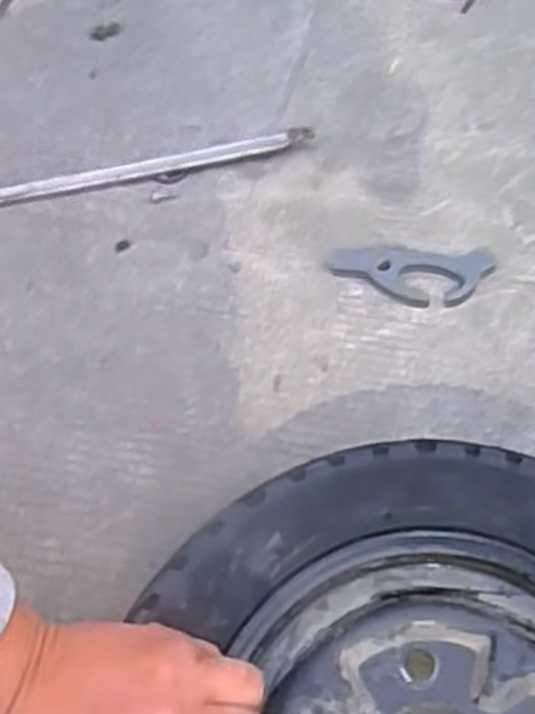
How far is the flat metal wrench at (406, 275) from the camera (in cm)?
64.1
